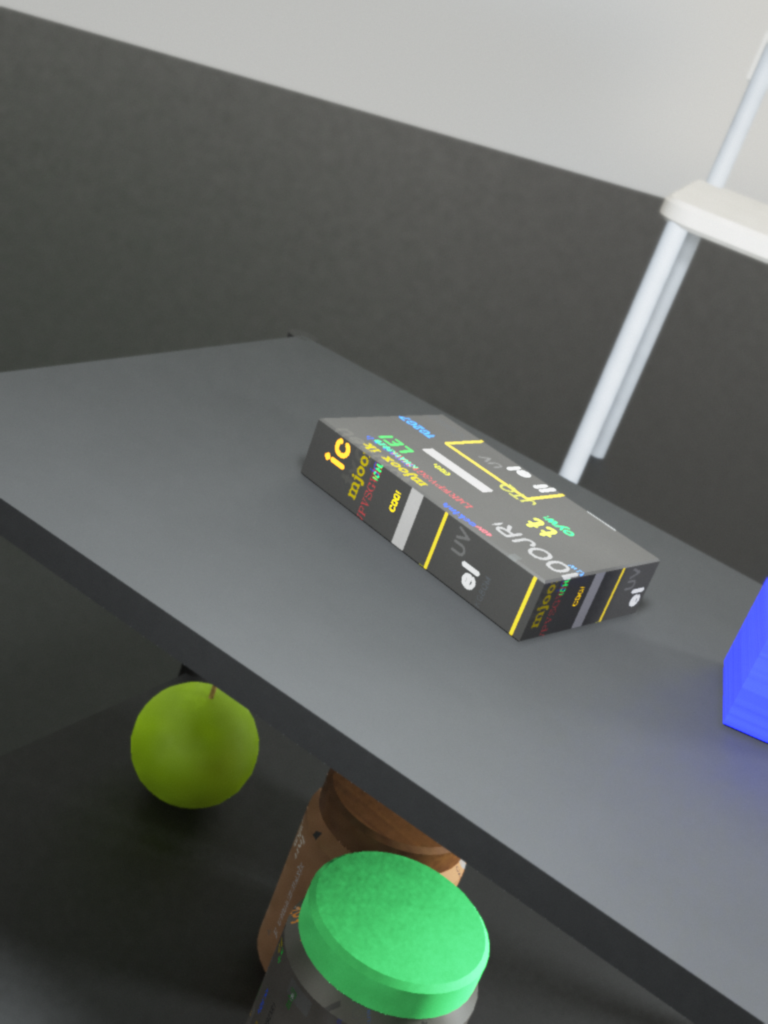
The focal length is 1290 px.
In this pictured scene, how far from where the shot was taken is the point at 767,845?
375mm

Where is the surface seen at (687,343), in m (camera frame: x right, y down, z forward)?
(0.741, -0.412, 3.148)

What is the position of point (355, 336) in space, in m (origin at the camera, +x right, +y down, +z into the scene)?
(-0.050, -0.307, 2.257)

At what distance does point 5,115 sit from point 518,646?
2761 millimetres

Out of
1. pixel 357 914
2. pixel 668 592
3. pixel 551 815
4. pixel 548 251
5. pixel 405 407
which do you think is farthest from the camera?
pixel 548 251

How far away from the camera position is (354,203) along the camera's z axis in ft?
10.875

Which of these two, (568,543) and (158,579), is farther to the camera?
(568,543)

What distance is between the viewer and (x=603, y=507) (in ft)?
1.921

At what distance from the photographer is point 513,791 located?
0.356 metres

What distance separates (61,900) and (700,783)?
297 millimetres

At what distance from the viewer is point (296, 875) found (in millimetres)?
533

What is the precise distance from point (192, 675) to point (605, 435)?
1.444 metres

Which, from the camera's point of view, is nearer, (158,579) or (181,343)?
(158,579)

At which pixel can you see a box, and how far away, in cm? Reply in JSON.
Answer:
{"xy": [479, 522], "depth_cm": 45.4}

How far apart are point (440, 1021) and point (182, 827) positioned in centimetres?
23.6

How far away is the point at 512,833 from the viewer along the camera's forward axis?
0.338 m

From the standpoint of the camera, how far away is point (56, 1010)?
50.3 centimetres

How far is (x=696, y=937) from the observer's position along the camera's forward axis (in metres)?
0.325
